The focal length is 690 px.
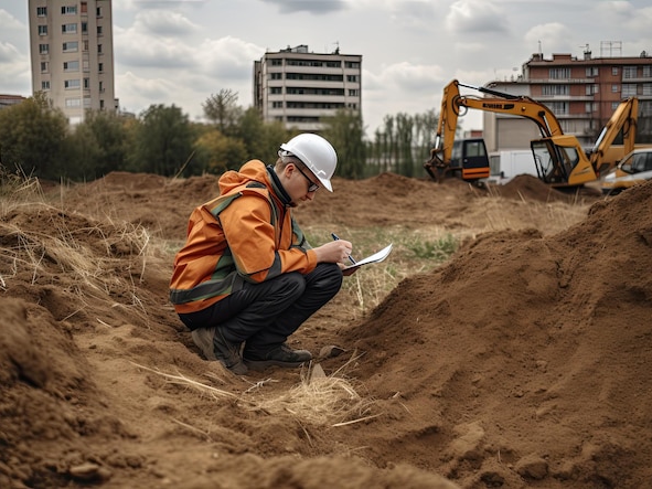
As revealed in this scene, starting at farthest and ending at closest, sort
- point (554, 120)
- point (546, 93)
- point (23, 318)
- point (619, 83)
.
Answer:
point (546, 93)
point (619, 83)
point (554, 120)
point (23, 318)

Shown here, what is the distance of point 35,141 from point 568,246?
344 inches

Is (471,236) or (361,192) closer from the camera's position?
(471,236)

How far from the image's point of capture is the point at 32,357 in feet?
7.74

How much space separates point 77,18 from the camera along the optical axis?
1805 cm

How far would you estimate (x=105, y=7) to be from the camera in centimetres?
2032

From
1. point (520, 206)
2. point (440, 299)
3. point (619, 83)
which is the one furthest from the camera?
point (619, 83)

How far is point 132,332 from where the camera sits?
13.2ft

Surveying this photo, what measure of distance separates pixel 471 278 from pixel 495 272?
186mm

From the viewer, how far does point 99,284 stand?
4.99m

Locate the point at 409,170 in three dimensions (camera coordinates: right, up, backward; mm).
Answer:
(5806, 5118, -47433)

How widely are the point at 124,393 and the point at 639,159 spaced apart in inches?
729

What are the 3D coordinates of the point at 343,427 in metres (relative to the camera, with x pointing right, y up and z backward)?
(0.09, -0.89, -3.35)

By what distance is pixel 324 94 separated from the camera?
74125 millimetres

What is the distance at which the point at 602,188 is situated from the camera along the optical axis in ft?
64.4

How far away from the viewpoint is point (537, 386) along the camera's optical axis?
3577 millimetres

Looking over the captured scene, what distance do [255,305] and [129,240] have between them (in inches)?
95.0

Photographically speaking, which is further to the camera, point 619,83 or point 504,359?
point 619,83

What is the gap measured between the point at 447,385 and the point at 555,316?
0.83 m

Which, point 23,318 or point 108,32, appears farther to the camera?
point 108,32

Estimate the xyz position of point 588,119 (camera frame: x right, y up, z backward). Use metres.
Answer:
(13.97, 6.63, -36.43)

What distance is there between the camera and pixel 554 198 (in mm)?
20229

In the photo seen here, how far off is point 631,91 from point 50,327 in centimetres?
2933
